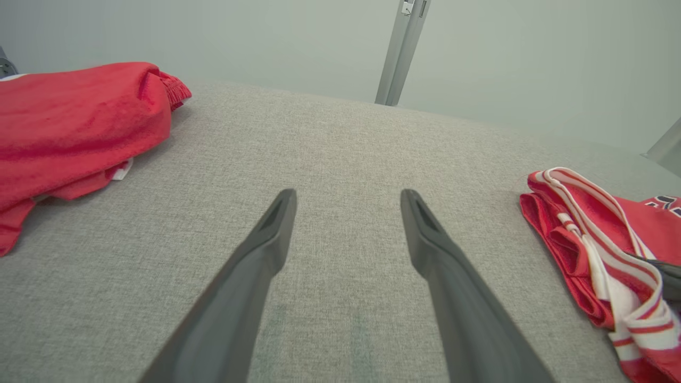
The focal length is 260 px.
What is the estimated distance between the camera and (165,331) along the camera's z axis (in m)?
0.13

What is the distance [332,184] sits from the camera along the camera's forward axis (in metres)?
0.23

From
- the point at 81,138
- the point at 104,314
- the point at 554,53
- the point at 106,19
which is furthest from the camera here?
the point at 554,53

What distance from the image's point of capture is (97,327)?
127 mm

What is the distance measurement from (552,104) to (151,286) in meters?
1.01

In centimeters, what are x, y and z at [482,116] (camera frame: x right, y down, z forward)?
(43.1, -19.8, 77.4)

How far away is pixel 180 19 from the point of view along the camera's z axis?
1.912ft

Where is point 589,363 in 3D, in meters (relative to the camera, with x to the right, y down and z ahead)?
(0.157, 0.114, 0.151)

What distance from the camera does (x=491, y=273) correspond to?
0.609 feet

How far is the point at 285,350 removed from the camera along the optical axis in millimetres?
135

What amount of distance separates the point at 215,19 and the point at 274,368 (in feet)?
2.31

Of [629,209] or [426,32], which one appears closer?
[629,209]

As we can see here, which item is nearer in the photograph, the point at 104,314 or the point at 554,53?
the point at 104,314

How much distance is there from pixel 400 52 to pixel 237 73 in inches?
16.64

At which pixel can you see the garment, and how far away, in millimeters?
(585,250), 187 millimeters

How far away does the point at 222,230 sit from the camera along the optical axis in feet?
0.58

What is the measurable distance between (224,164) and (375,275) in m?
0.16

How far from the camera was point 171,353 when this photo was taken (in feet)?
0.17
